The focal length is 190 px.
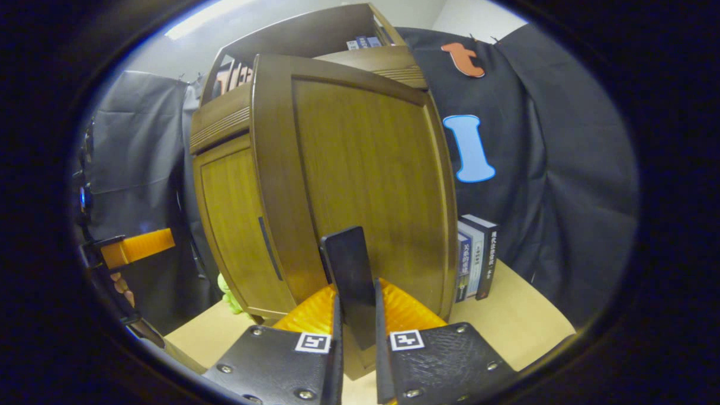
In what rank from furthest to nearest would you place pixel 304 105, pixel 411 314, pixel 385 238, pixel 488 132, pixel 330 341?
pixel 488 132 → pixel 385 238 → pixel 304 105 → pixel 411 314 → pixel 330 341

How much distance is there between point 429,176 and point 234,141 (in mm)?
206

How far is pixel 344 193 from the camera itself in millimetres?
126

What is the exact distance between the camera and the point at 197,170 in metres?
0.16

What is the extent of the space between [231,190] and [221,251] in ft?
0.30

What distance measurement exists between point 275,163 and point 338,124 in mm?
58

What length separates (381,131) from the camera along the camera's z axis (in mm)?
147

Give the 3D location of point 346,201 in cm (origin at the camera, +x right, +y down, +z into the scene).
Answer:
(-0.9, -0.1, 12.7)

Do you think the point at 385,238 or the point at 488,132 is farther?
the point at 488,132

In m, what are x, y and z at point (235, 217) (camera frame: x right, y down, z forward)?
(-0.129, 0.017, 0.166)

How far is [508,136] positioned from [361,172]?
72.6 cm

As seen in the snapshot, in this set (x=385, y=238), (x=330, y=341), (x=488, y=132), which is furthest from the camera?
(x=488, y=132)

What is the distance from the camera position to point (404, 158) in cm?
16.3

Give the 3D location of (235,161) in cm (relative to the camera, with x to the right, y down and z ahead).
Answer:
(-12.2, -4.6, 15.5)

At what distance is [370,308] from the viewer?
0.345 ft

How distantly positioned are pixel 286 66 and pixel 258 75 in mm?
25

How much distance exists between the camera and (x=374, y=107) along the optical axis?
14.2cm

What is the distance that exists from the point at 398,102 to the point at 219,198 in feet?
0.71

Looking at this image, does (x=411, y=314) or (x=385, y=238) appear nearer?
(x=411, y=314)

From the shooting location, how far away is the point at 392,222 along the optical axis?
0.501 feet

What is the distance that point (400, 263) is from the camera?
6.16 inches

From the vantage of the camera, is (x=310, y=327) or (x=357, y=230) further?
(x=357, y=230)

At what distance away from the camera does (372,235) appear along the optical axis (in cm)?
14.0
